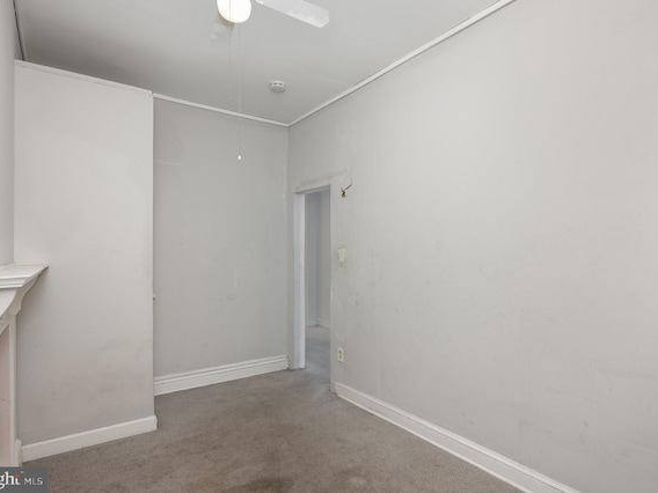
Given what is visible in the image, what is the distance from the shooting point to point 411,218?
8.60 feet

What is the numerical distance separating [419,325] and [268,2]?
2188 millimetres

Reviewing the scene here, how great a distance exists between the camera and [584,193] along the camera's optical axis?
173cm

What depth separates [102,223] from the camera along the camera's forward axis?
2.57m

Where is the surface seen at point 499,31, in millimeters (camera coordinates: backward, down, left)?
(-2075, -1213, -966)

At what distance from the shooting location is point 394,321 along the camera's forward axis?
9.09ft

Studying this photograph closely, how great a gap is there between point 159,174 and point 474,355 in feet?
9.88

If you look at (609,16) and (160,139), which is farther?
(160,139)

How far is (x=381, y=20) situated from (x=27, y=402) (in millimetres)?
3214

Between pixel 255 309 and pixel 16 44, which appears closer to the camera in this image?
pixel 16 44

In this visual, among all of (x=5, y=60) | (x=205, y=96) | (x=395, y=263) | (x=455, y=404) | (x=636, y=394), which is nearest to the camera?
(x=636, y=394)

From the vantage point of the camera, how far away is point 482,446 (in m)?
2.17

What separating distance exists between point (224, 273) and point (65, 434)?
173 cm

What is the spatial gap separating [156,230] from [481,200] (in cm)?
277

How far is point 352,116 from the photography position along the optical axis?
317 cm

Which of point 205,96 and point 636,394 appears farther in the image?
point 205,96

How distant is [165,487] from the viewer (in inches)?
80.3

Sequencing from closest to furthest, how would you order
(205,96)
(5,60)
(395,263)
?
(5,60), (395,263), (205,96)

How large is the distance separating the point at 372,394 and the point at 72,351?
7.05ft

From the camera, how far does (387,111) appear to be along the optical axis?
111 inches

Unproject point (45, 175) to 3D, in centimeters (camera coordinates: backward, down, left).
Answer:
(-240, -45, 179)

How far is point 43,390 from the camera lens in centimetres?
241

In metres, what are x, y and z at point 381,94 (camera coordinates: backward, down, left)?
(-2.88, -1.18, -0.41)
